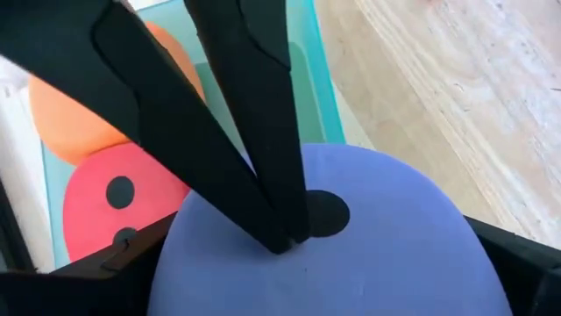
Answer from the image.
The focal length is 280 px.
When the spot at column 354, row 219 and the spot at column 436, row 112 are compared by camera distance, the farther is the spot at column 436, row 112.
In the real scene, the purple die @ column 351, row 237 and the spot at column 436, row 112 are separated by 172 mm, point to point.
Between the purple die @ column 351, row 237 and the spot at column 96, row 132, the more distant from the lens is the spot at column 96, row 132.
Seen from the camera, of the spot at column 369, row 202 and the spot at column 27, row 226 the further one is the spot at column 27, row 226.
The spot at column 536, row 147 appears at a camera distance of 195 mm.
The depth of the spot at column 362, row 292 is 66 mm.
